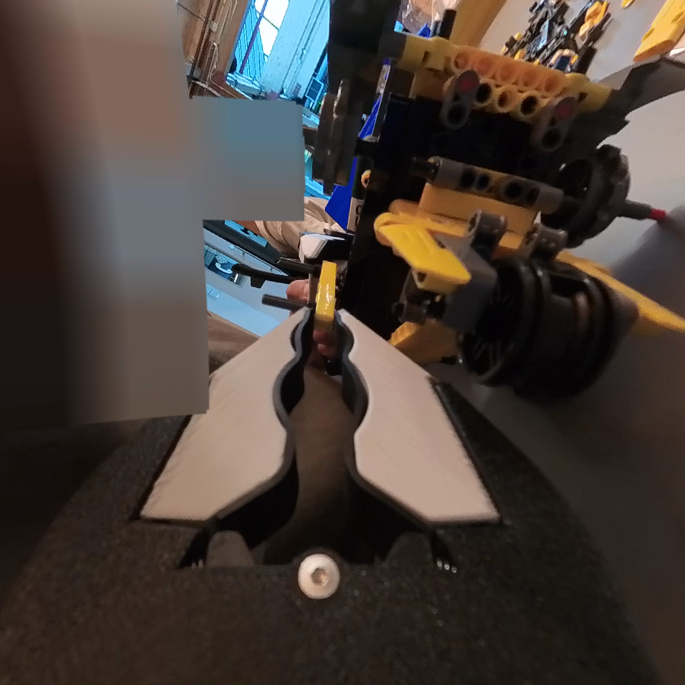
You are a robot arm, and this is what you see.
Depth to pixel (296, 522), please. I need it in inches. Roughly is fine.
About 9 inches
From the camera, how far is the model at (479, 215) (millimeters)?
About 106 millimeters
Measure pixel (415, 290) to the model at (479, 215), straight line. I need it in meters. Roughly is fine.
About 0.03 meters
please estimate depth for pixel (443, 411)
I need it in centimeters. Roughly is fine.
About 9 centimeters
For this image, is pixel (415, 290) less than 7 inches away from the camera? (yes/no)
Yes
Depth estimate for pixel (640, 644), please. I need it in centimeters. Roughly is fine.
About 10 centimeters
